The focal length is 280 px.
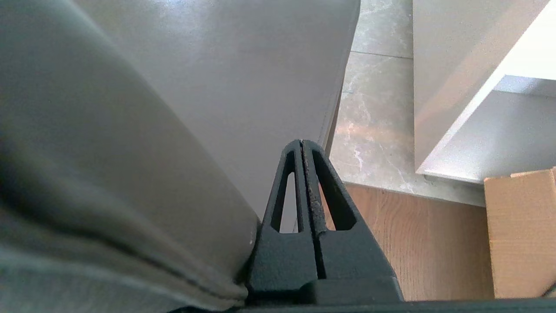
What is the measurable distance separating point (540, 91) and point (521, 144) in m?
0.21

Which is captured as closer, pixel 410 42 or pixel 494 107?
pixel 494 107

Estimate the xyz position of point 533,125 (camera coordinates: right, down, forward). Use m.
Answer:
(0.712, -0.092, 0.779)

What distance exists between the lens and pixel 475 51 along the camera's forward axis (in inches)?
23.16

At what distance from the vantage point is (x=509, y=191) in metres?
0.64

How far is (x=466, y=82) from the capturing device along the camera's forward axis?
0.60 m

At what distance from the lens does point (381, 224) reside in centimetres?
78.5

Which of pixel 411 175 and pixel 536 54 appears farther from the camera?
pixel 411 175

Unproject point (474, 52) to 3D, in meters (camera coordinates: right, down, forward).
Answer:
(0.412, -0.223, 0.586)

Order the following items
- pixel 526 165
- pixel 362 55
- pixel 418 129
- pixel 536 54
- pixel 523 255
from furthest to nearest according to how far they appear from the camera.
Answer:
pixel 362 55 → pixel 418 129 → pixel 526 165 → pixel 523 255 → pixel 536 54

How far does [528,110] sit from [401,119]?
0.34m

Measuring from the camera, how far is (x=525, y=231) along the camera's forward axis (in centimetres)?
58.3

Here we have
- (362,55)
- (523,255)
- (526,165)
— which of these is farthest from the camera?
(362,55)

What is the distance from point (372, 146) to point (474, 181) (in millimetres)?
304

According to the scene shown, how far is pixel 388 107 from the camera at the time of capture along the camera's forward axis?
0.99 m

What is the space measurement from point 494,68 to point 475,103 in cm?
7.2

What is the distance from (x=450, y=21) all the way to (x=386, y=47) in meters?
0.36

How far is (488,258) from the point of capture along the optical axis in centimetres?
72.8

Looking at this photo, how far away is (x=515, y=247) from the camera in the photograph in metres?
0.58

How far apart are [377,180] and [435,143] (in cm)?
20.4

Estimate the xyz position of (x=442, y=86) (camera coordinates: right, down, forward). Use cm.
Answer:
(43.0, -18.9, 73.7)

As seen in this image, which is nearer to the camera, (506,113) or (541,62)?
(541,62)

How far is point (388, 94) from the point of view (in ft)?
3.34
